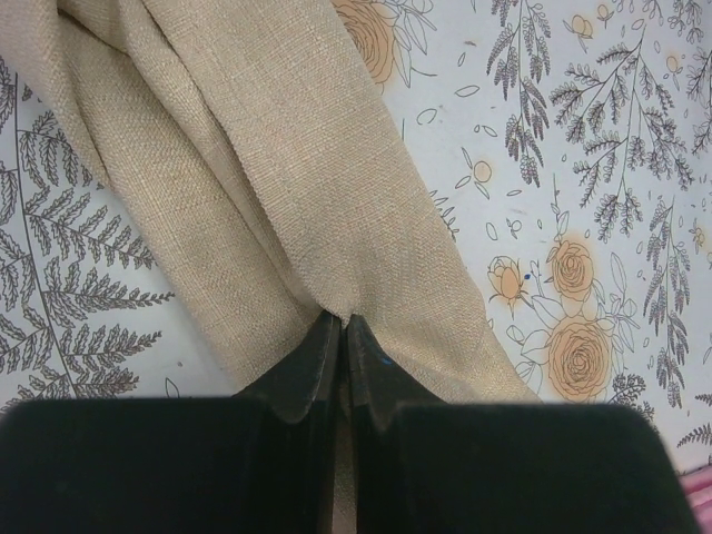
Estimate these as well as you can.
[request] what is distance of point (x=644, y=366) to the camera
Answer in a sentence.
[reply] From the lens, point (x=644, y=366) is about 21.6 centimeters away.
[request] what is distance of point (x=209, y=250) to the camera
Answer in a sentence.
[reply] From the lens, point (x=209, y=250) is about 13.1 centimeters away.
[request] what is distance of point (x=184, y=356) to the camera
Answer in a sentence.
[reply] From the lens, point (x=184, y=356) is about 13.8 centimeters away.
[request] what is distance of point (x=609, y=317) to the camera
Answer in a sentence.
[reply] From the lens, point (x=609, y=317) is about 20.8 centimeters away.
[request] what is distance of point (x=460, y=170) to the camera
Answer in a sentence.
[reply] From the lens, point (x=460, y=170) is about 18.0 centimeters away.
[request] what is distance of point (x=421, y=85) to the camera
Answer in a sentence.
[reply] From the lens, point (x=421, y=85) is about 17.5 centimeters away.
